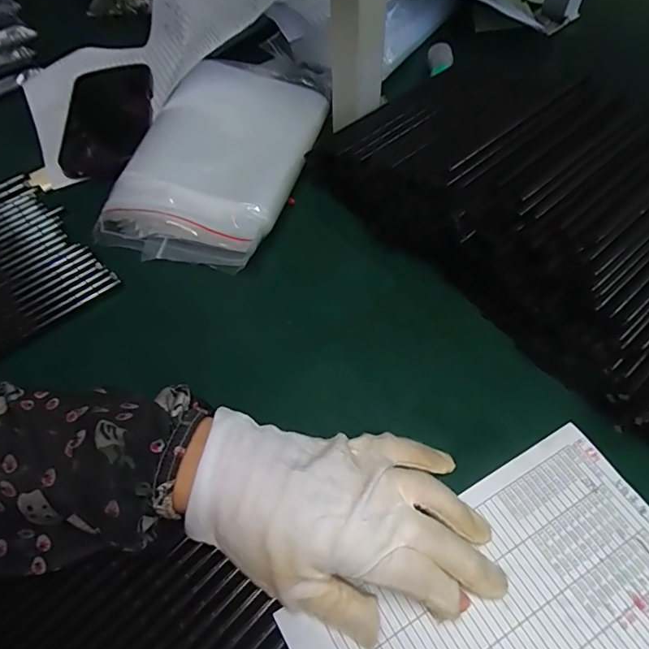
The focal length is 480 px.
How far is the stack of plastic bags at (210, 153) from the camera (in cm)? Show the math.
Opposite edges: (260, 67), (163, 259)
Real size ≈ 18.2 cm
Size in the image = √((260 - 163)² + (259 - 67)²) = 215 px
Depth = focal length × real size / size in the image = 480 × 18.2 / 215 = 40.6 cm
